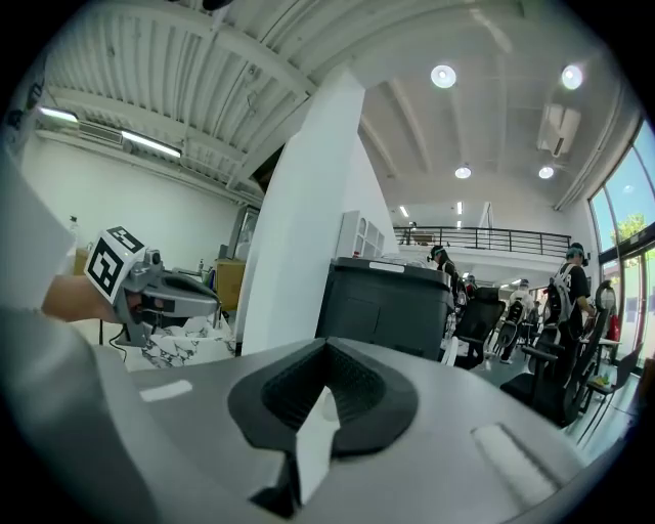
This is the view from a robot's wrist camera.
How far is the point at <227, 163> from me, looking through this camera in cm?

Roughly 207 cm.

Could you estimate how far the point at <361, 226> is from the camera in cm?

Roughly 185 cm.

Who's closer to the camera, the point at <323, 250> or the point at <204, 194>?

Closer: the point at <323, 250>

